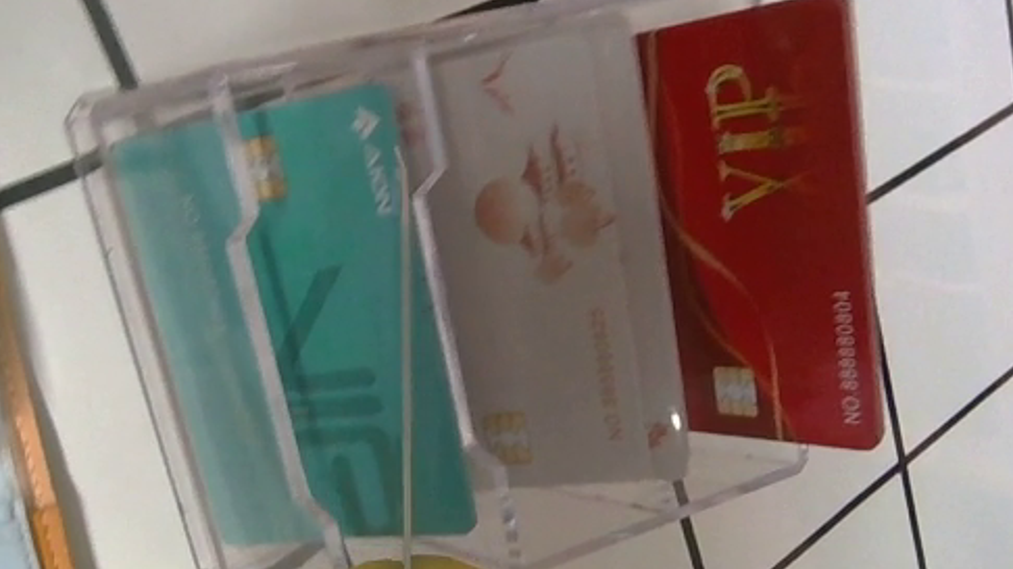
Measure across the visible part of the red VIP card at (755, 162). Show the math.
Actual size ≈ 8.4 cm
Edges: (743, 11), (778, 439)
Size in the image = √((778 − 743)² + (439 − 11)²) = 429 px
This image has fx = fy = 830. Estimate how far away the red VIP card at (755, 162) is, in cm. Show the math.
Depth = focal length × actual size ÷ size in the image = 830 × 8.4 ÷ 429 = 16.3 cm
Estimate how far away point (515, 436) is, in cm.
16.3
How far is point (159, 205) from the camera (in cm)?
15.2
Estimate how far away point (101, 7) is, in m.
0.159
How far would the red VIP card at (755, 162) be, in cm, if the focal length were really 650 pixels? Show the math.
Depth = focal length × actual size ÷ size in the image = 650 × 8.4 ÷ 429 = 12.7 cm
